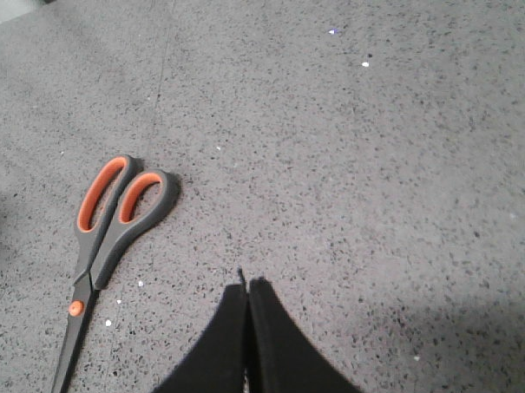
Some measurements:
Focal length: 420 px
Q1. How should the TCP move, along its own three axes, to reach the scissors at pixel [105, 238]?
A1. left 10.0 cm, down 5.9 cm, forward 17.2 cm

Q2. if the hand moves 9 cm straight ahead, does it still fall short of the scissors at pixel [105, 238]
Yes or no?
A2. yes

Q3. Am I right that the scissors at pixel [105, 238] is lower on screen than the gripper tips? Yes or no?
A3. no

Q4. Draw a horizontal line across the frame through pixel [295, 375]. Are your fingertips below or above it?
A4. above

